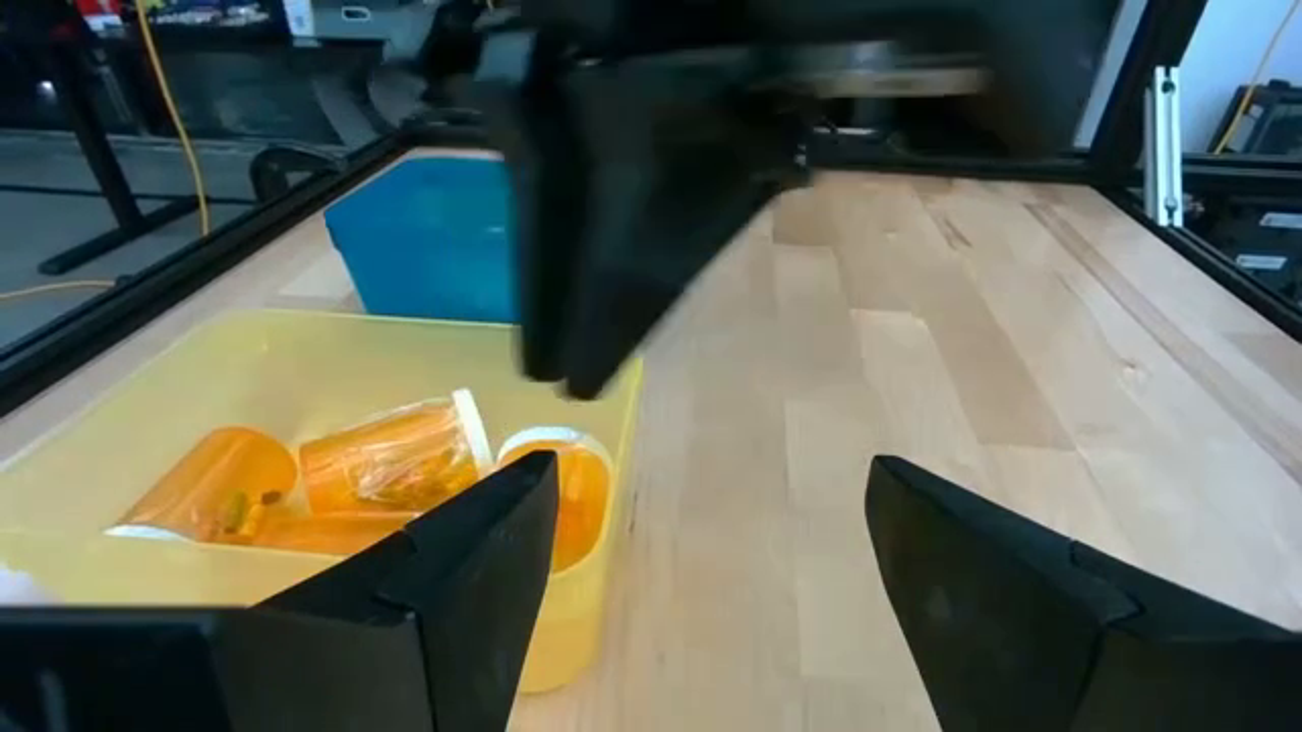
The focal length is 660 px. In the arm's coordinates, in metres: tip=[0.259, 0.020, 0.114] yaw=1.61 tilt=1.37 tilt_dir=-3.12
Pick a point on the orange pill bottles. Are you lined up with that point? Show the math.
Orange pill bottles: at (387, 464)
Going straight down, the gripper lands: below the image
Error right in the image ≈ -0.109 m
Error up in the image ≈ 0.111 m
Image right, in the arm's axes = (cos(yaw), sin(yaw)) = (cos(1.61), sin(1.61)) = (-0.039, 0.999)
Image up, in the arm's axes = (-sin(yaw), cos(yaw)) = (-0.999, -0.039)
Move = error right × image right + error up × image up = -0.109 × (-0.039, 0.999) + 0.111 × (-0.999, -0.039) = (-0.107, -0.113) m
New position = tip + move = (0.259, 0.020) + (-0.107, -0.113) = (0.152, -0.093) m
Distance to move = √((-0.107)² + (-0.113)²) = 0.156 m
Lined up (within 0.02 m)? 0.156 ≥ 0.02, so no
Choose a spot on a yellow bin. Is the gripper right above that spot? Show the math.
Yellow bin: at (263, 367)
Going straight down, the gripper lands: below the image
Error right in the image ≈ -0.184 m
Error up in the image ≈ 0.170 m
Image right, in the arm's axes = (cos(yaw), sin(yaw)) = (cos(1.61), sin(1.61)) = (-0.039, 0.999)
Image up, in the arm's axes = (-sin(yaw), cos(yaw)) = (-0.999, -0.039)
Move = error right × image right + error up × image up = -0.184 × (-0.039, 0.999) + 0.170 × (-0.999, -0.039) = (-0.163, -0.190) m
New position = tip + move = (0.259, 0.020) + (-0.163, -0.190) = (0.096, -0.170) m
Distance to move = √((-0.163)² + (-0.190)²) = 0.250 m
Lined up (within 0.02 m)? 0.250 ≥ 0.02, so no
